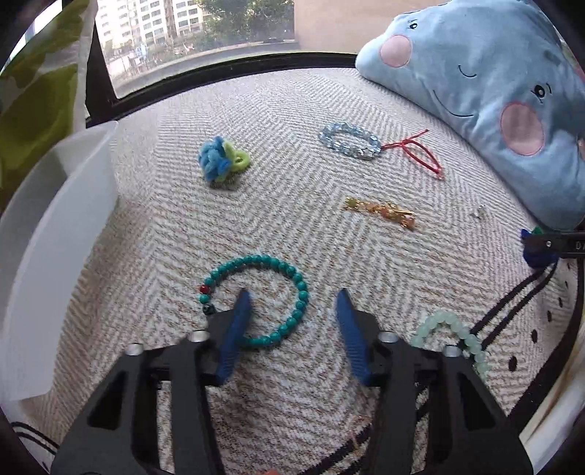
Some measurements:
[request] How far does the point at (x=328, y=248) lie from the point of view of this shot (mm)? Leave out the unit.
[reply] 147
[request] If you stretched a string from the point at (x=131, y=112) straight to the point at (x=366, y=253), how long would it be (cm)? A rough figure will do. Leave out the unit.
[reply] 50
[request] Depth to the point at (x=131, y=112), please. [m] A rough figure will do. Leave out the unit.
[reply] 0.32
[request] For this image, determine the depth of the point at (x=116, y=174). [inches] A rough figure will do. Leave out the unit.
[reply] 8
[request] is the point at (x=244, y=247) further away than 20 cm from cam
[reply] No.
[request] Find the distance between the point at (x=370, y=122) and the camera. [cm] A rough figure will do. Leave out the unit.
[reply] 25
